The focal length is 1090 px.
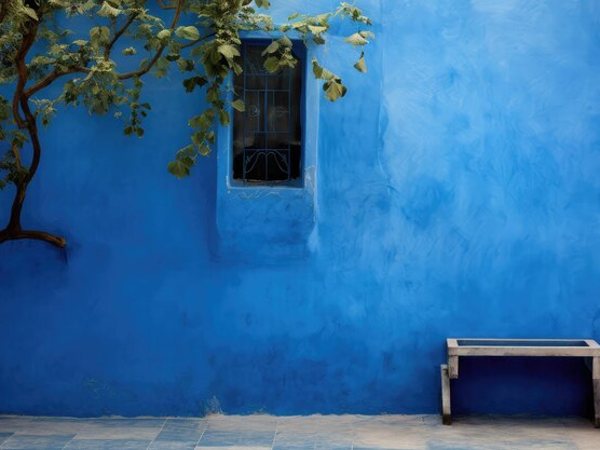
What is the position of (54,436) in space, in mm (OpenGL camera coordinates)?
(-1730, -1491, -7708)

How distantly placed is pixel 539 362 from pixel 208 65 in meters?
3.31

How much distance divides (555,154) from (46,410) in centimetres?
425

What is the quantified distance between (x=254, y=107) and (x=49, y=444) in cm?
284

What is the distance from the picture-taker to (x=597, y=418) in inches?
311

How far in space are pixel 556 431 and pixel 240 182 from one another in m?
2.91

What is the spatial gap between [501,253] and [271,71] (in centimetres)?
226

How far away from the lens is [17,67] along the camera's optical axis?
733 cm

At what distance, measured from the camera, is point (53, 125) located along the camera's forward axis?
8141 mm

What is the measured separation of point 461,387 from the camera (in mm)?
8224

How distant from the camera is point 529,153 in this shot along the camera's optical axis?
26.6 ft

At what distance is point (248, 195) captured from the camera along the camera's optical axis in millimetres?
7995

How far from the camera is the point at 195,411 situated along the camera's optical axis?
8.22 metres

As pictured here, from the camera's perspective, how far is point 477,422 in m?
8.02

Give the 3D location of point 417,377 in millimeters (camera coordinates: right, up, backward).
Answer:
(877, -1139, -8199)

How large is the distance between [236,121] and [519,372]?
2.83 metres

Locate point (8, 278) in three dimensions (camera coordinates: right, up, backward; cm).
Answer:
(-219, -41, -822)

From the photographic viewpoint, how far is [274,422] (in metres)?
8.11
